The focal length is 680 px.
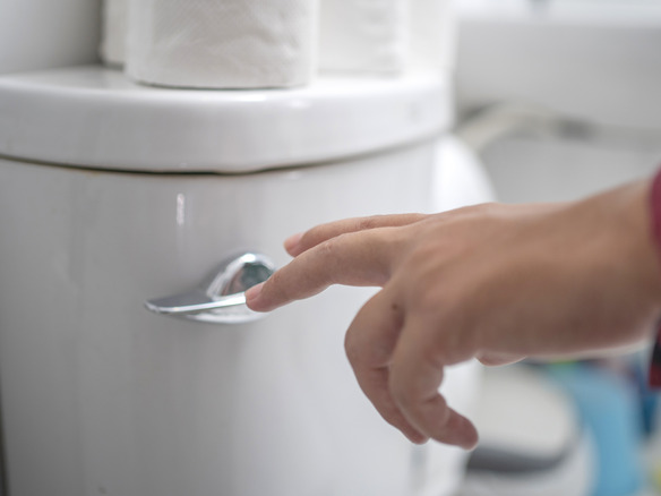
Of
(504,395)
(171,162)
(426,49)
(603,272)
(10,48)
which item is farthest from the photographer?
(504,395)

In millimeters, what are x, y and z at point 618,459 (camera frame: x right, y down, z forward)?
(440, 323, 1028)

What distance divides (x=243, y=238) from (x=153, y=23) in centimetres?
13

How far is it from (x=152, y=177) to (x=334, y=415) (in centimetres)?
19

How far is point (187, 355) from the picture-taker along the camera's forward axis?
37cm

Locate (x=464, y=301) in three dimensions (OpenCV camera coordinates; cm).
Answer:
(5, 2, 23)

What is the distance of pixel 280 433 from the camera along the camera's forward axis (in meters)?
0.40

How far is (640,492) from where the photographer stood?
1.06 m

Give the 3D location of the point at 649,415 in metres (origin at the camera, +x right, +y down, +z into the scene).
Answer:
(0.59, 0.31, 1.24)

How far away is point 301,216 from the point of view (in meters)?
0.39

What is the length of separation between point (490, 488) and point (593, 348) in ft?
2.11

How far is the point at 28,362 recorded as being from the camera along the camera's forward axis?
40cm

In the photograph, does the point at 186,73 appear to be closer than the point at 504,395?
Yes

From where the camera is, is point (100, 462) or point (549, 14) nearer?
point (100, 462)

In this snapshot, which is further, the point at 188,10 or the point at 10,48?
the point at 10,48

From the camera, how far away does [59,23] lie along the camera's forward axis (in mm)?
478

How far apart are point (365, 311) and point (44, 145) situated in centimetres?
20

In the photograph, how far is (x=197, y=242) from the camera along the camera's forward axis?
359 mm

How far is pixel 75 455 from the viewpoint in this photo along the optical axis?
0.40 m

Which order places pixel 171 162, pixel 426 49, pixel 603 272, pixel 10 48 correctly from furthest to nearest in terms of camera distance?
1. pixel 426 49
2. pixel 10 48
3. pixel 171 162
4. pixel 603 272

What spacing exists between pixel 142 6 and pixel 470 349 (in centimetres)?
27

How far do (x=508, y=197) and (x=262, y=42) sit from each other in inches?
35.0

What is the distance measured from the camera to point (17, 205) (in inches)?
15.1
